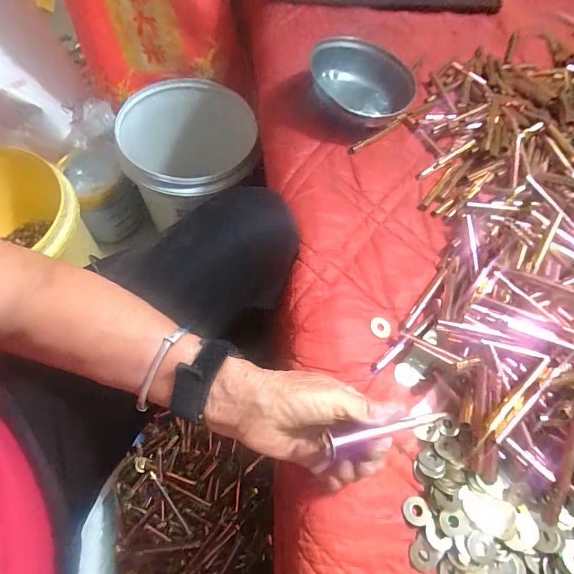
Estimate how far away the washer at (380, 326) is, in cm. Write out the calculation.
Edges: (380, 317), (380, 338)
Real size ≈ 2.2 cm
Size in the image = 338 − 317 = 21 px
Focal length ≈ 380 px
Distance from the camera = focal length × real size ÷ size in the image = 380 × 2.2 ÷ 21 = 39.8 cm
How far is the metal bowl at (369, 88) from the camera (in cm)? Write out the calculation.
Edges: (312, 82), (415, 82)
Real size ≈ 13.8 cm
Size in the image = 415 − 312 = 103 px
Distance from the camera = focal length × real size ÷ size in the image = 380 × 13.8 ÷ 103 = 50.9 cm
